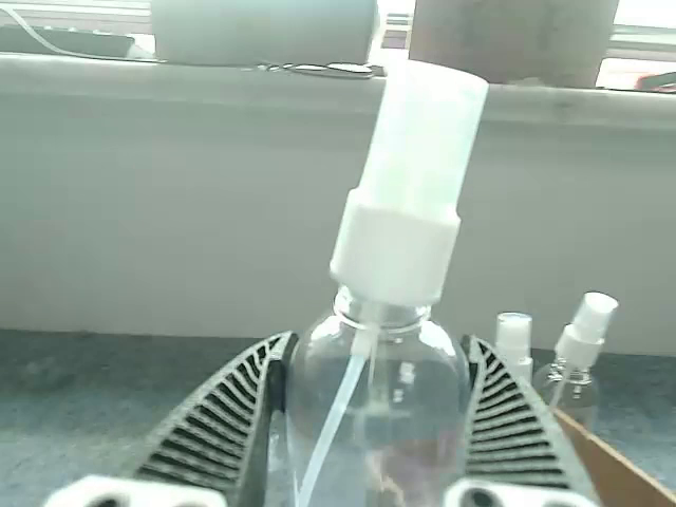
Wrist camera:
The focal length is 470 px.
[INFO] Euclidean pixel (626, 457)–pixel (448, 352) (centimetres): 36
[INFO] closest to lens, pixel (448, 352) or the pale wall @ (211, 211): pixel (448, 352)
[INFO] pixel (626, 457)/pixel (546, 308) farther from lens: pixel (546, 308)
